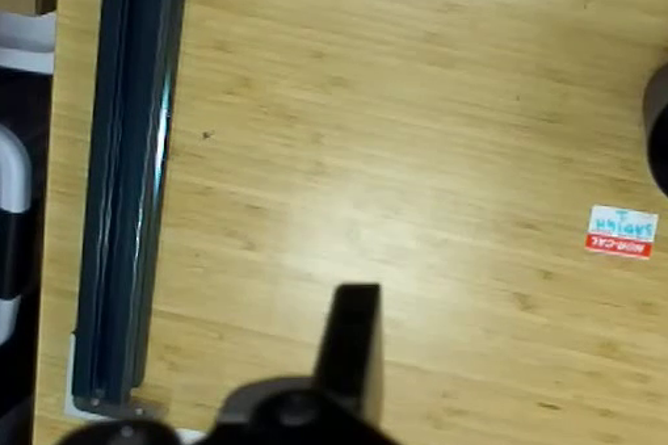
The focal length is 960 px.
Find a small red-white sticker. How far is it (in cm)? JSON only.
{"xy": [617, 229], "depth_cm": 75.8}
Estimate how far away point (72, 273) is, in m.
0.785
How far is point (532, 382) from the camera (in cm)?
81.2
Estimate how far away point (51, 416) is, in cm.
84.7
